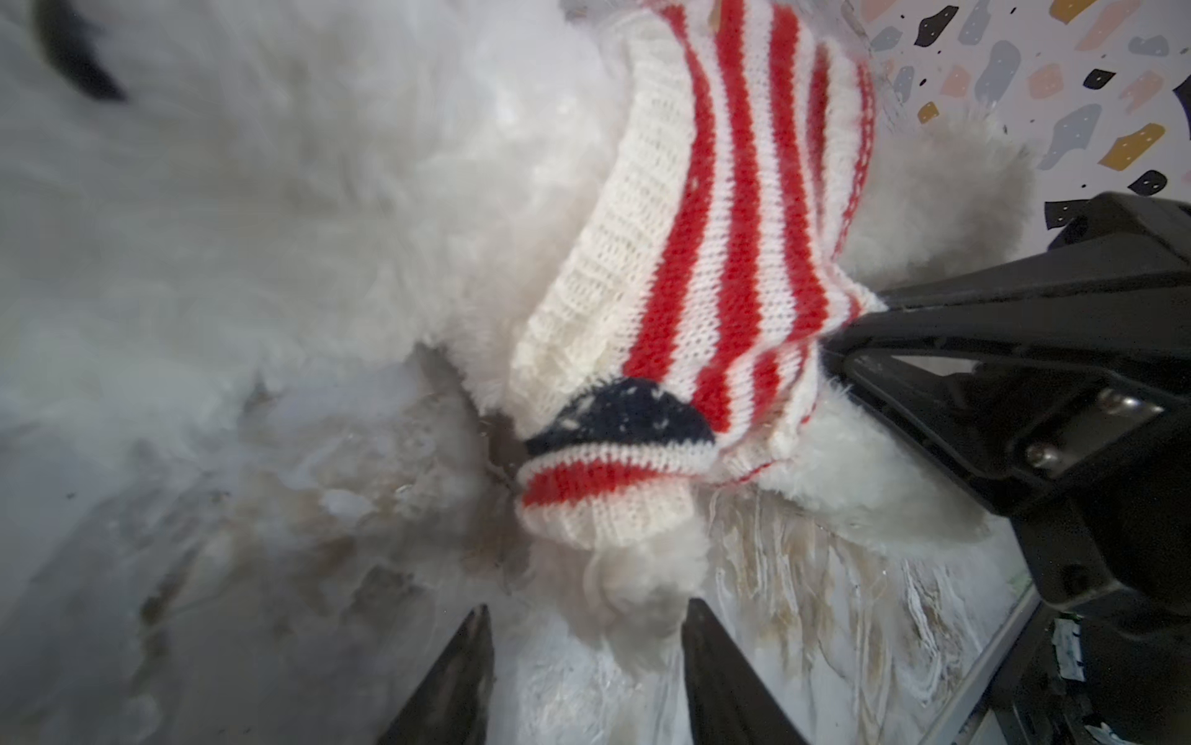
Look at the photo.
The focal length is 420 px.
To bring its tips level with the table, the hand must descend 4.5 centimeters.
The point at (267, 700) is 0.0 centimeters above the table.
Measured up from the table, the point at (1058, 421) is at 10.3 centimeters.
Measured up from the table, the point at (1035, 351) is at 10.9 centimeters.
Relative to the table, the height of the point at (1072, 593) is 9.2 centimeters.
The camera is 13.9 centimeters above the table.
